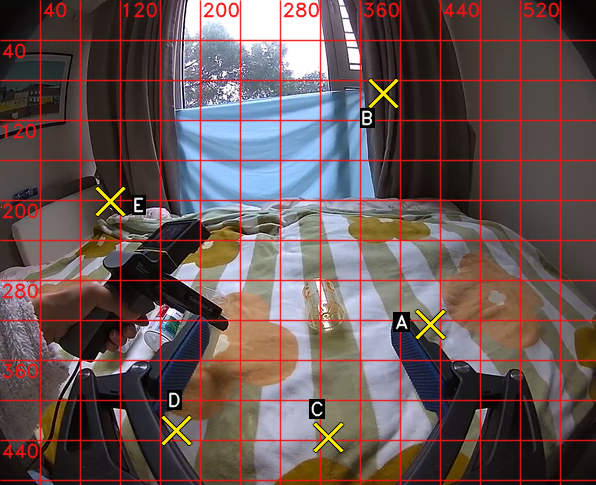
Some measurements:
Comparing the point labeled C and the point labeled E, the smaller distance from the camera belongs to the point labeled C.
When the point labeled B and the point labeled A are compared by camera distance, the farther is the point labeled B.
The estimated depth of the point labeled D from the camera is 20.2 cm.
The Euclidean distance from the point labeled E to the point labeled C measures 144.5 cm.
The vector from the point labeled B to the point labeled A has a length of 102.5 cm.
